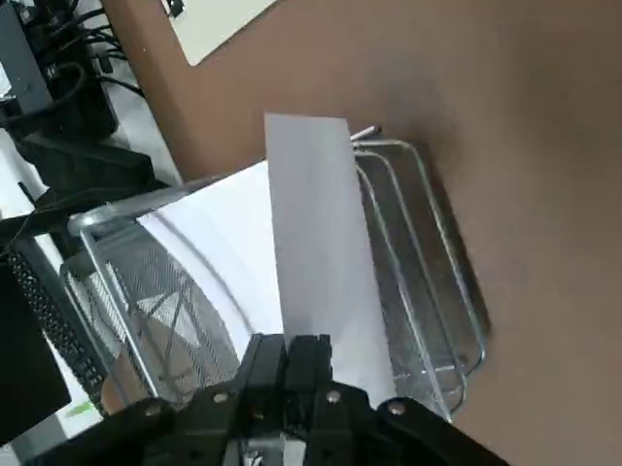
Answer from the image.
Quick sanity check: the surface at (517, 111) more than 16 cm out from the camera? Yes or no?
Yes.
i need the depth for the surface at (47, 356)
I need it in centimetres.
58.9 cm.
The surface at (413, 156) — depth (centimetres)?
36.6 cm.
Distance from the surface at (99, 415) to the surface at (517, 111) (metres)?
0.963 m.
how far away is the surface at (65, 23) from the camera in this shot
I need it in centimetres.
52.8 cm.
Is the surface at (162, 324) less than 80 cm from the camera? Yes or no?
Yes.
